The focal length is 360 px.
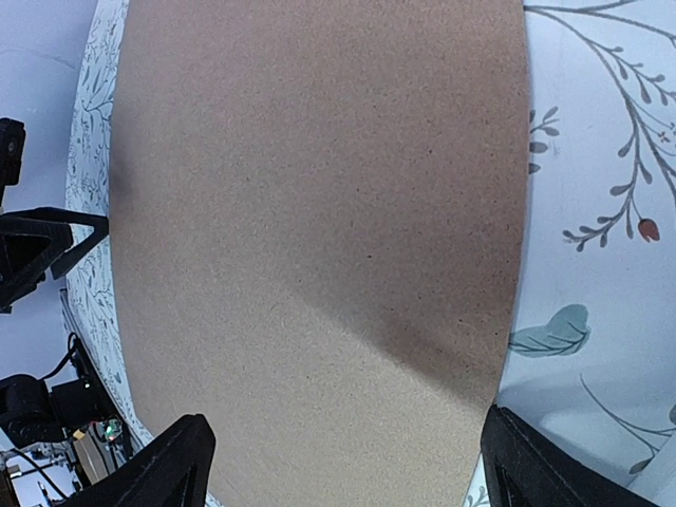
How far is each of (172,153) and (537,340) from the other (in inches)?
7.64

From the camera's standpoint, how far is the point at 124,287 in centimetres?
25.7

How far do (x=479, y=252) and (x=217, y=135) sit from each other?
0.126 m

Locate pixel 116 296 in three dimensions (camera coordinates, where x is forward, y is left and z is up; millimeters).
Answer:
(275, 197, -40)

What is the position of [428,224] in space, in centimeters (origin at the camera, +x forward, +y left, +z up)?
(10.1, -2.5, 0.8)

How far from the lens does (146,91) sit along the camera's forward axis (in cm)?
20.6

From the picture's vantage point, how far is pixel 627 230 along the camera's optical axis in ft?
0.225

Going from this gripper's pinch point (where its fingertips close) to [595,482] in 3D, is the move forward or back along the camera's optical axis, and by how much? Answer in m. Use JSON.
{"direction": "back", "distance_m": 0.044}

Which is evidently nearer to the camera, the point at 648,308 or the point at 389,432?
the point at 648,308

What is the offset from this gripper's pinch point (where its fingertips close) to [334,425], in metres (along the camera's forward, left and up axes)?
(0.038, 0.004, -0.016)

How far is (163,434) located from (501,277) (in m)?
0.099

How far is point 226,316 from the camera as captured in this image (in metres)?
0.165

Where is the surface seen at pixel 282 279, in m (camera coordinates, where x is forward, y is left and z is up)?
(0.138, 0.022, -0.011)

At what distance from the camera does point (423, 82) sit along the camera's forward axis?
0.096m

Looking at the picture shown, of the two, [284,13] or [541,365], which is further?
[284,13]

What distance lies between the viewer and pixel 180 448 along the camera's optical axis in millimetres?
77

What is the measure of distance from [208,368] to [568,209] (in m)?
0.184

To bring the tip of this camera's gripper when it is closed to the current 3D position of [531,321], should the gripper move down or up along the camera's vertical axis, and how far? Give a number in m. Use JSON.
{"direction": "up", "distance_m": 0.034}

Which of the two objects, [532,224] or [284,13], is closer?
[532,224]

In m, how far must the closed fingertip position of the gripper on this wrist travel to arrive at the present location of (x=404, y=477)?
0.044

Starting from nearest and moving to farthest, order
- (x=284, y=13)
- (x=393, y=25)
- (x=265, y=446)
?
1. (x=393, y=25)
2. (x=284, y=13)
3. (x=265, y=446)

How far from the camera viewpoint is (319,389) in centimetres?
13.3

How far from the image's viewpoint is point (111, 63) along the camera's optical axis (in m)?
0.257

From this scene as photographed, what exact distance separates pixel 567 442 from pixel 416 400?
0.051 m

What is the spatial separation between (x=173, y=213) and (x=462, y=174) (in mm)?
157

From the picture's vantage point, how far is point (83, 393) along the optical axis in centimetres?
35.9

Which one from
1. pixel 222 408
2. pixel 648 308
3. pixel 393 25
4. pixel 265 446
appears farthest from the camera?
pixel 222 408
